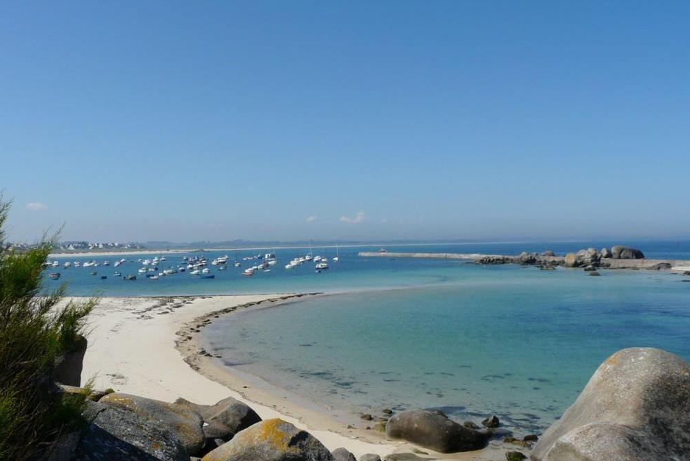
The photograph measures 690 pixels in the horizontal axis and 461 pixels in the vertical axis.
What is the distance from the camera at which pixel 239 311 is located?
4453cm

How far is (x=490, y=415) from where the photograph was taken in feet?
55.9

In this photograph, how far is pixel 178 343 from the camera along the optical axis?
29993mm

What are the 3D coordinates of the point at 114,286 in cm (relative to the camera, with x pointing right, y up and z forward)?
(-3010, -732, 7390)

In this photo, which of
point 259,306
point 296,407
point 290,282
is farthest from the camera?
point 290,282

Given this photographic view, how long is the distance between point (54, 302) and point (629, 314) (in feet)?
137

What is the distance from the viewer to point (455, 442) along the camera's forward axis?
1396 cm

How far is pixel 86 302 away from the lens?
5920 mm

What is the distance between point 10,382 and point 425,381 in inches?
739

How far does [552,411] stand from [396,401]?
498 centimetres

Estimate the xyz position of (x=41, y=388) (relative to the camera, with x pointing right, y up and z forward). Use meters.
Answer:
(-2.47, -1.28, 4.58)

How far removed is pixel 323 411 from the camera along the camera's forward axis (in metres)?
17.6

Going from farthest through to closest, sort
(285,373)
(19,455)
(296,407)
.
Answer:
(285,373) → (296,407) → (19,455)

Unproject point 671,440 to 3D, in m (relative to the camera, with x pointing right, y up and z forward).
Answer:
(5.43, -3.49, 9.18)

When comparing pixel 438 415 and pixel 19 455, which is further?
pixel 438 415

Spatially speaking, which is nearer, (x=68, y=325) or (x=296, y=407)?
(x=68, y=325)

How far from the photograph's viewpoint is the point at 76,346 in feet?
21.4

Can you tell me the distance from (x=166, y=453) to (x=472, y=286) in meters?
61.9

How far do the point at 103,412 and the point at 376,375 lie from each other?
17734 mm

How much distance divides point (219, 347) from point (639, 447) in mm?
24158

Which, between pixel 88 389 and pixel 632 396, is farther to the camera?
pixel 632 396

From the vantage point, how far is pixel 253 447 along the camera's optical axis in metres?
7.82

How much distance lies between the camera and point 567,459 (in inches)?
351
